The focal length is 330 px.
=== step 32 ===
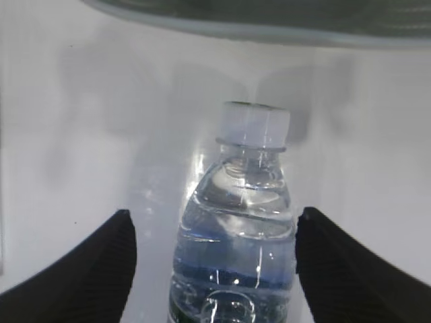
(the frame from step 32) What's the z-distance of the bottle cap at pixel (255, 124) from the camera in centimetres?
14.3
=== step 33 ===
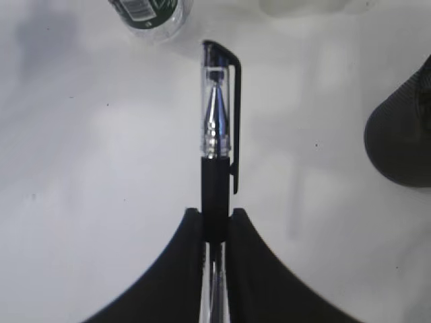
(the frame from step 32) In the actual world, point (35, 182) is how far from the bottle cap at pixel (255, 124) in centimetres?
14.2
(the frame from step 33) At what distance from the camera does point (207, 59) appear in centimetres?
11.2
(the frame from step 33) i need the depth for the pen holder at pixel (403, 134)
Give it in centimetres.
20.5
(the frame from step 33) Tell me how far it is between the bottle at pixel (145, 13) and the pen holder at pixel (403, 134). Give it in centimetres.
22.1
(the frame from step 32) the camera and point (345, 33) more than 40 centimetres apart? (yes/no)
No.
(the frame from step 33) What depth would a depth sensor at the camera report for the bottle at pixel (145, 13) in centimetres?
28.4
